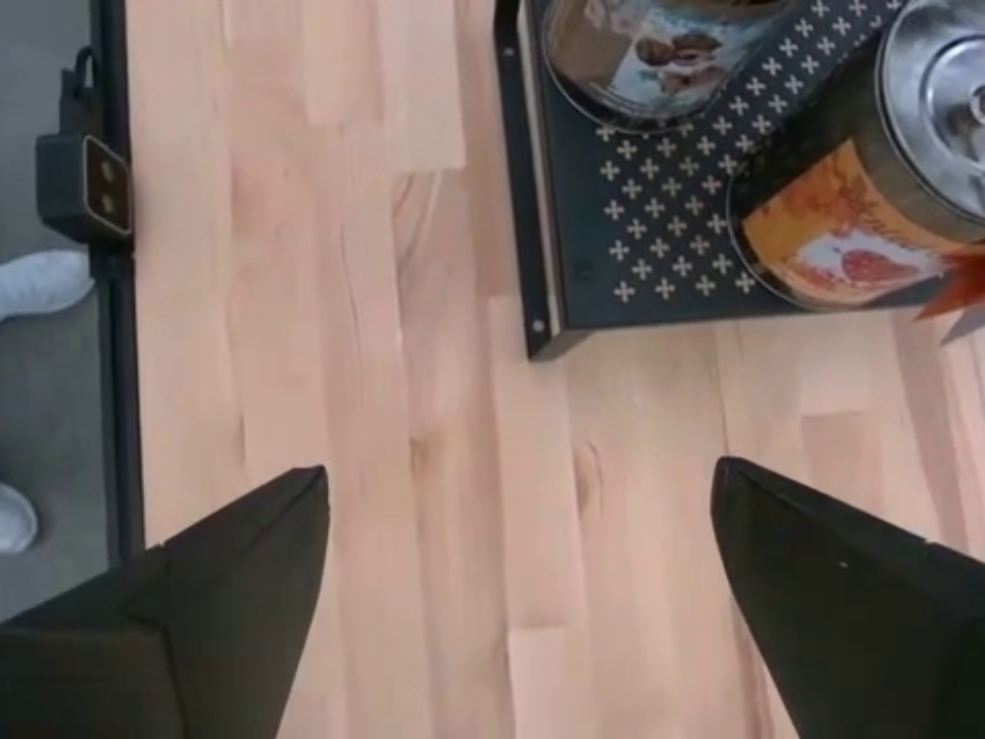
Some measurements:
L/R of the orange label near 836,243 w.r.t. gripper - Right.
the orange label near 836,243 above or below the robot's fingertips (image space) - Above.
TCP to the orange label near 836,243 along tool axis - 114 mm.
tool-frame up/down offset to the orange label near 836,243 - 21 mm up.
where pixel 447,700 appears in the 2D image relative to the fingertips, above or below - Below.
